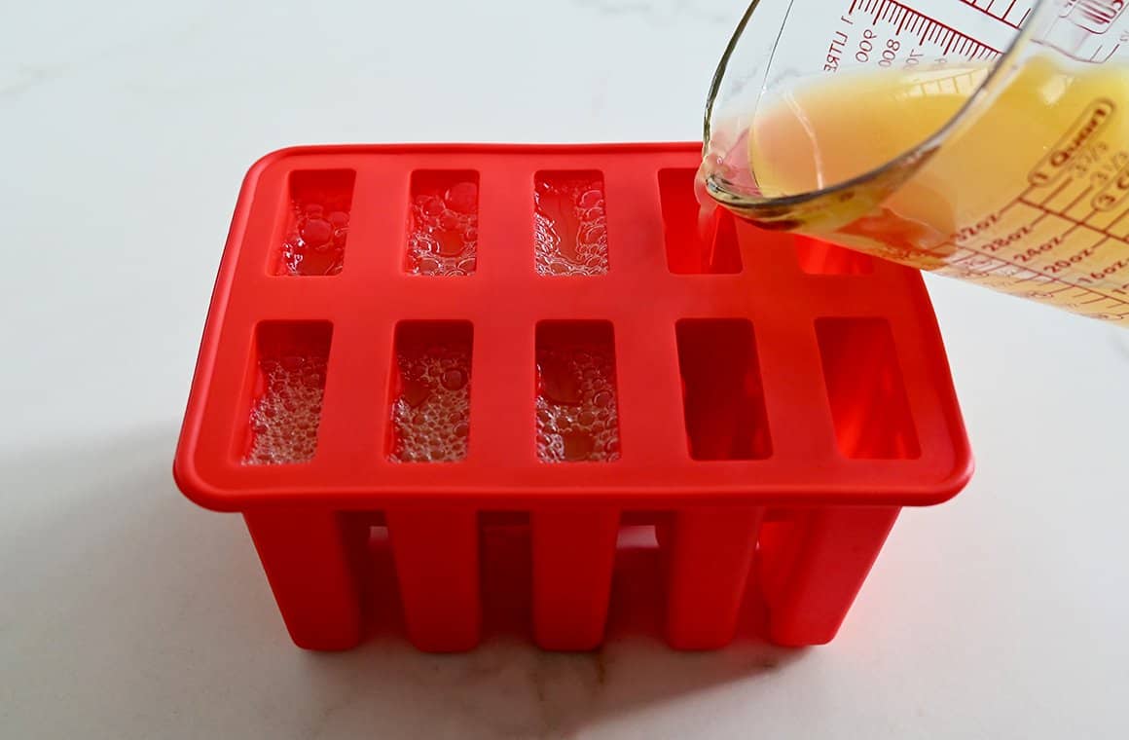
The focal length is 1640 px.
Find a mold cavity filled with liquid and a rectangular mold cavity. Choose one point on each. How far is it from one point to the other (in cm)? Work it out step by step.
Mold cavity filled with liquid: at (288, 392), depth ≈ 48.7 cm
Rectangular mold cavity: at (866, 388), depth ≈ 49.9 cm
Offset across the image ≈ 17.4 cm
Depth offset = 49.9 - 48.7 = 1.2 cm
Total distance = sqrt(offset across the image^2 + depth offset^2) = sqrt(17.4^2 + 1.2^2) = 17.4 cm
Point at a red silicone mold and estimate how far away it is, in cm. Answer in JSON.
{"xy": [559, 392], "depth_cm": 49.0}
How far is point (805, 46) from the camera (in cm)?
49.9
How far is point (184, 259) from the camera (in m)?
0.625
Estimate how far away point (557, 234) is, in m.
0.519
